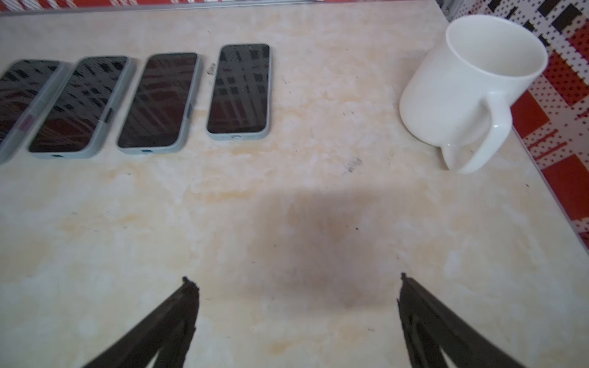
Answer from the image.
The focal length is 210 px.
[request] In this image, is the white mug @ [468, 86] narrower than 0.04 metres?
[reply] no
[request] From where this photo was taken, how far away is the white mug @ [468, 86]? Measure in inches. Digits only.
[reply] 6.7
